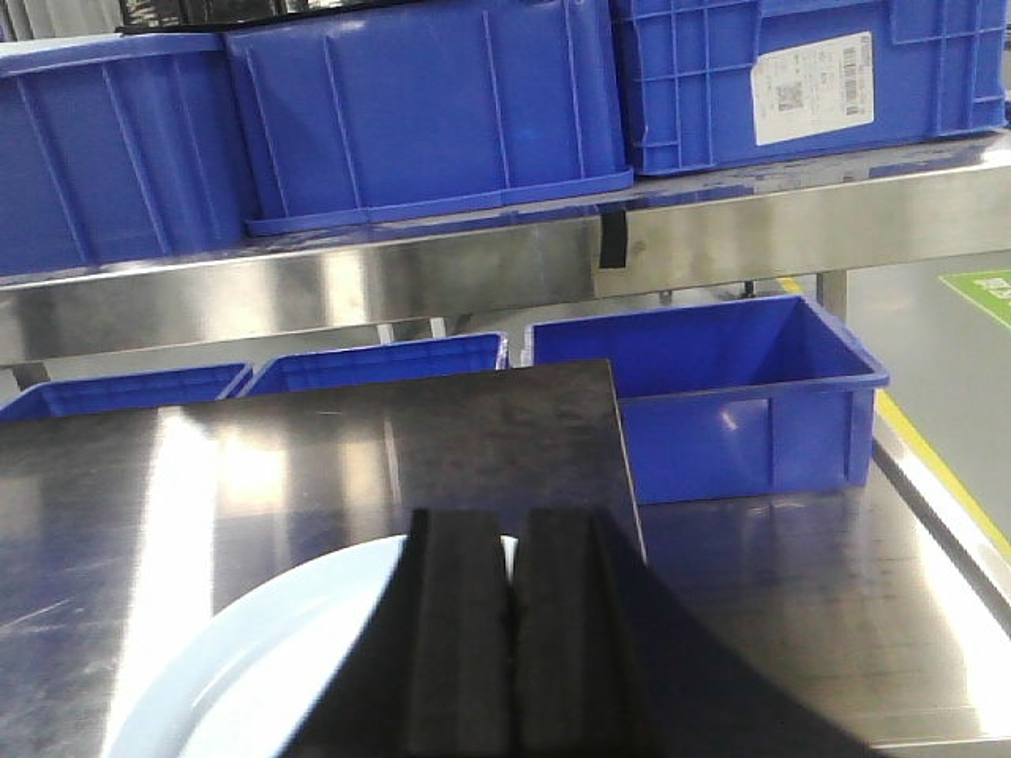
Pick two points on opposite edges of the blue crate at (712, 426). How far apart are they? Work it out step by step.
True size ~ 27.8 cm
Endpoints: (701, 307), (719, 496)
Apparent size = sqrt((719 - 701)**2 + (496 - 307)**2) = 190 px
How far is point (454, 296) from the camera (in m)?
0.530
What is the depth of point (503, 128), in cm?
67.2
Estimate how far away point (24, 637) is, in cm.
34.5
